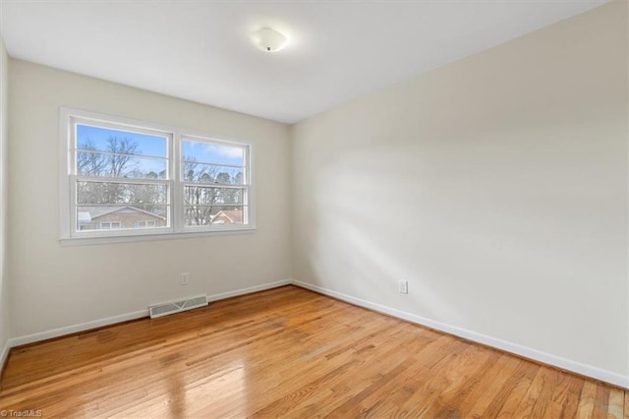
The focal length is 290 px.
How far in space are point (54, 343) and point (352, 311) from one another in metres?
2.82

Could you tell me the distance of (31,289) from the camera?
2523 mm

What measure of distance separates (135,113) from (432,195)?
10.5 ft

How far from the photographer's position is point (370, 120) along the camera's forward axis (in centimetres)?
334

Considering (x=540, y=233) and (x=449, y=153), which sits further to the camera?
(x=449, y=153)

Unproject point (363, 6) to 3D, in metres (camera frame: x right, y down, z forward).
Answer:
(0.32, -1.34, 1.89)

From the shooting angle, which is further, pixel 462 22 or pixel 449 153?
pixel 449 153

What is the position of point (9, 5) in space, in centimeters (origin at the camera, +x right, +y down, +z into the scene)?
(-197, -131, 184)

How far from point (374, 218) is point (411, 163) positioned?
737 mm

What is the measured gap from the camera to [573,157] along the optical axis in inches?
78.9

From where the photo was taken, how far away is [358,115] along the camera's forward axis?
11.4 feet

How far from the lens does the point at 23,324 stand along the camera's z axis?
2477 mm

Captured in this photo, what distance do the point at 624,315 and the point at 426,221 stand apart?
4.72 ft

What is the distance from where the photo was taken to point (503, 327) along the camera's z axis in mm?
2322

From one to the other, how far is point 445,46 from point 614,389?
2.68 m

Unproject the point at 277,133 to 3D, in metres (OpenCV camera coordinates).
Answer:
(-0.56, -1.17, 4.38)

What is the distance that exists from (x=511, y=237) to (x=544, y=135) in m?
0.80

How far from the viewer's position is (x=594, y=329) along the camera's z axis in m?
1.94

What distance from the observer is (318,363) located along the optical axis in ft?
7.09

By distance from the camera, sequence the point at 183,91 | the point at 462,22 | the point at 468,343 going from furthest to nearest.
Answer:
1. the point at 183,91
2. the point at 468,343
3. the point at 462,22

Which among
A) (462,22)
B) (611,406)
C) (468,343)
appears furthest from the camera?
(468,343)

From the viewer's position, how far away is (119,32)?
2129 mm

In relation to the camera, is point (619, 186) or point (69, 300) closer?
point (619, 186)
